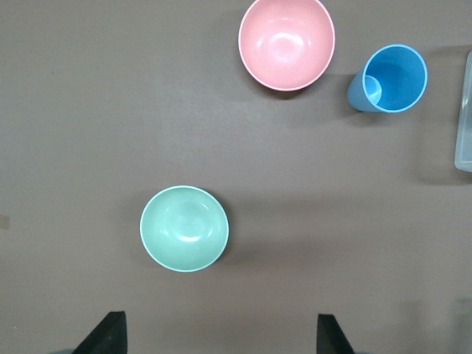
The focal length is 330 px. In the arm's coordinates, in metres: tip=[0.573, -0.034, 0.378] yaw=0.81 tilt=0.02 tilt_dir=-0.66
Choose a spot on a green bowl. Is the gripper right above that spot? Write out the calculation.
Green bowl: pixel (183, 222)
Where the gripper would land: (236, 208)
Error right in the image ≈ -0.089 m
Error up in the image ≈ -0.023 m
Image right, in the arm's axes = (cos(yaw), sin(yaw)) = (cos(0.81), sin(0.81)) = (0.689, 0.724)
Image up, in the arm's axes = (-sin(yaw), cos(yaw)) = (-0.724, 0.689)
Move = error right × image right + error up × image up = -0.089 × (0.689, 0.724) + (-0.023) × (-0.724, 0.689) = (-0.045, -0.080) m
Goal = tip + move = (0.573, -0.034) + (-0.045, -0.080) = (0.528, -0.114) m
Length of the move = √((-0.045)² + (-0.080)²) = 0.092 m
Lined up (within 0.02 m)? 0.092 ≥ 0.02, so no
